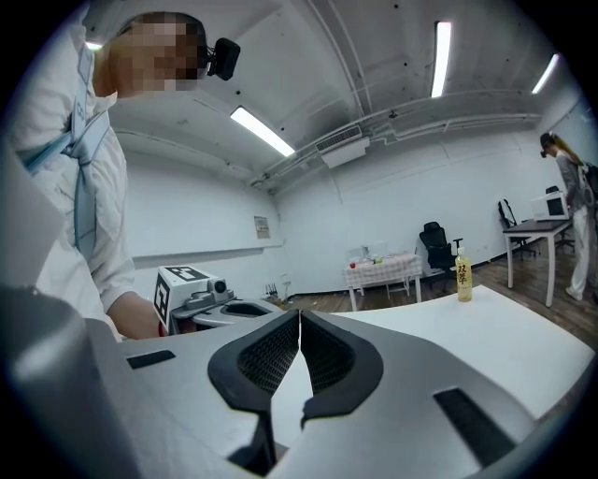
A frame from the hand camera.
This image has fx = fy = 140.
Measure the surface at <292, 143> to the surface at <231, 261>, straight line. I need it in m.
2.62 metres
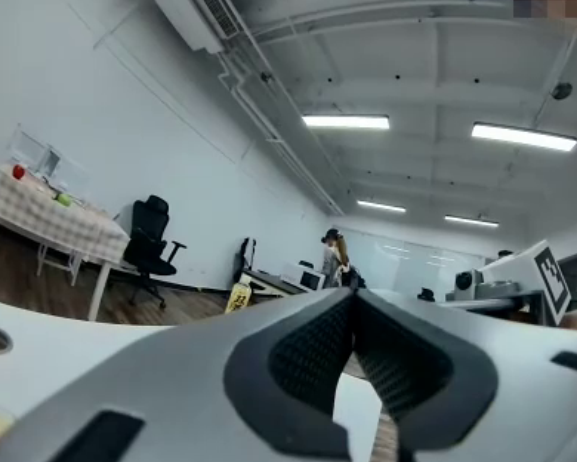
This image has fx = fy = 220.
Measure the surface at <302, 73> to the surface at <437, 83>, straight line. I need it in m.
1.96 metres
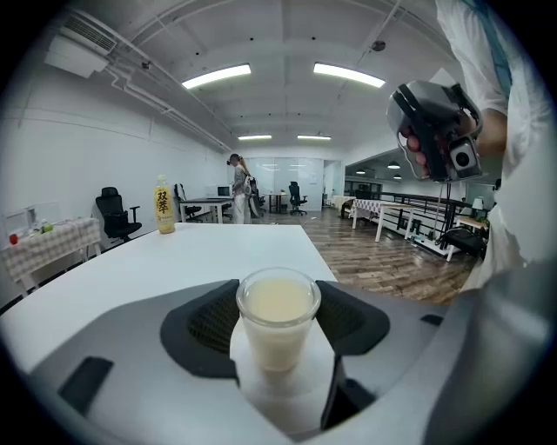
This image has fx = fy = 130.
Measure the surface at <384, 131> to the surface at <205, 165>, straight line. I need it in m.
5.85 metres
